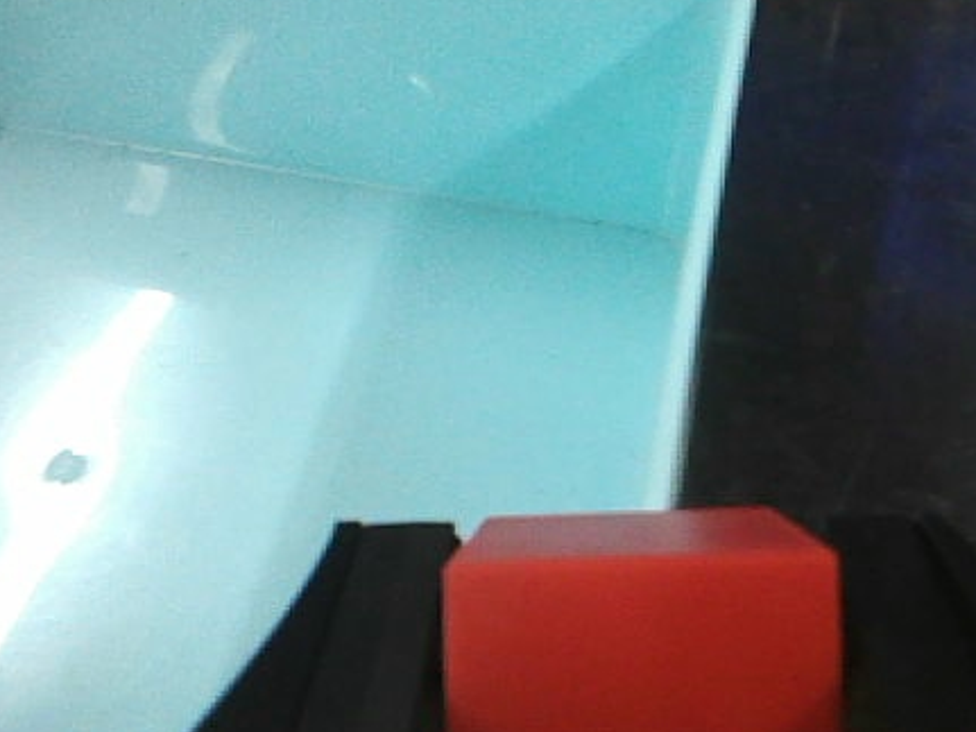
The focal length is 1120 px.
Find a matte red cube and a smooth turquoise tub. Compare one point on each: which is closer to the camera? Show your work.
Matte red cube: pixel (644, 656), depth ≈ 9.3 cm
Smooth turquoise tub: pixel (363, 60), depth ≈ 31.0 cm
Depths: 9.3 < 31.0
Answer: matte red cube
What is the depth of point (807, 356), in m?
0.333
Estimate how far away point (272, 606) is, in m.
0.281
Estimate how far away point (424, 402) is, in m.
0.312
